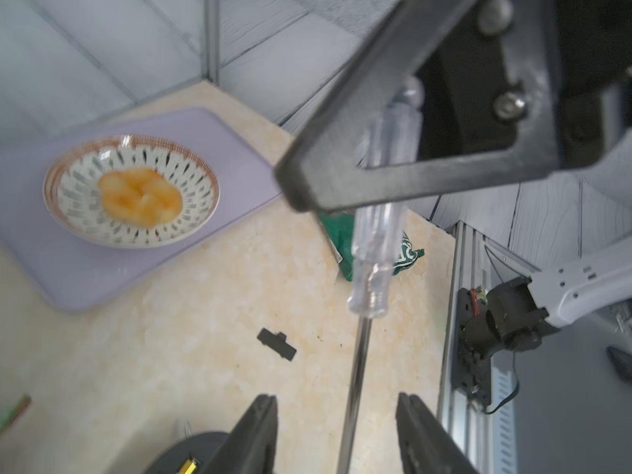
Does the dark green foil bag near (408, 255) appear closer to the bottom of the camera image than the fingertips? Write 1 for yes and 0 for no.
0
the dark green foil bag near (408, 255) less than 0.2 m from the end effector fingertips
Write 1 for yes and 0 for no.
0
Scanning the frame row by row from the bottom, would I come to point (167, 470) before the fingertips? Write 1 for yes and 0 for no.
1
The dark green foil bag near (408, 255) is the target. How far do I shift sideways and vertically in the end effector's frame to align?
0.150 m right / 0.145 m down
